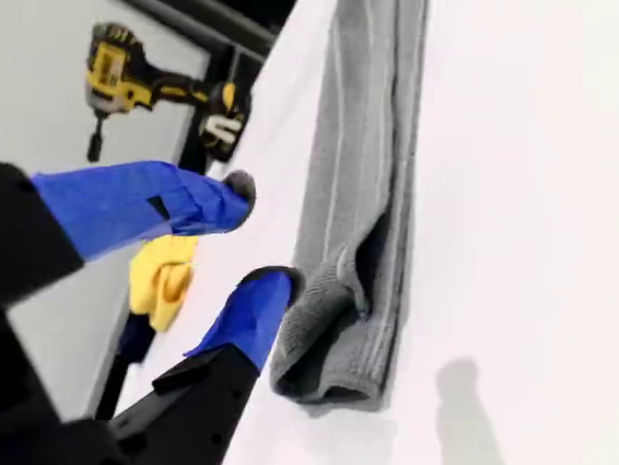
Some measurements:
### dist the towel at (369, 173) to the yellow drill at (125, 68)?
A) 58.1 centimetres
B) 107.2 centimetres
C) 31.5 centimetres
C)

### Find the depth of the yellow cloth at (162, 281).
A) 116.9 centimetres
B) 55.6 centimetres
B)

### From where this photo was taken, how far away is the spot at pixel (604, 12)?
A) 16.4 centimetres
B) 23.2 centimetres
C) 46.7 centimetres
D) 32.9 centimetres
A)

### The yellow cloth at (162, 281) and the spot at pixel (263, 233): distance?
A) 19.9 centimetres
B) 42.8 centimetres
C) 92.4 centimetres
A)

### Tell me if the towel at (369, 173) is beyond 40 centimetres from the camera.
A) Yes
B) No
B)

